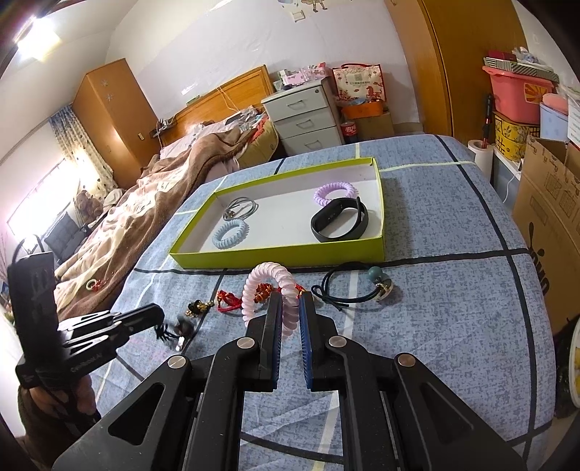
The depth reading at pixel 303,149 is 1372 mm.
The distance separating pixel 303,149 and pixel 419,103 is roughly 906 mm.
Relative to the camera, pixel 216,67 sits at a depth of 1422 mm.
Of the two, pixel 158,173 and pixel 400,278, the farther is pixel 158,173.
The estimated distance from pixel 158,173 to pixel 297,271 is 1627 mm.
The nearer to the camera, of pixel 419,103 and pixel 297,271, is pixel 297,271.
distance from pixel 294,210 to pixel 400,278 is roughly 168 mm
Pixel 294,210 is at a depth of 293 mm.
